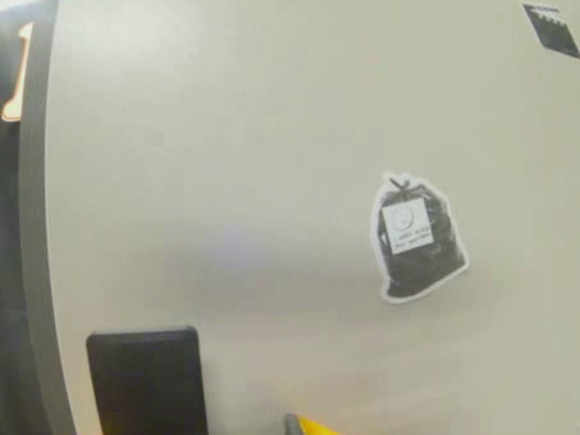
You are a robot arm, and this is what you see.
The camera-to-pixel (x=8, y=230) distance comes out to 26.7 inches.
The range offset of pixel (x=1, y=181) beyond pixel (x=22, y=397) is 4.2 inches.
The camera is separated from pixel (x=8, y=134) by 29.0 inches.
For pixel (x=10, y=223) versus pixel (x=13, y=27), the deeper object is pixel (x=13, y=27).
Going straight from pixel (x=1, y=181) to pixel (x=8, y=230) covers 4.9 inches.
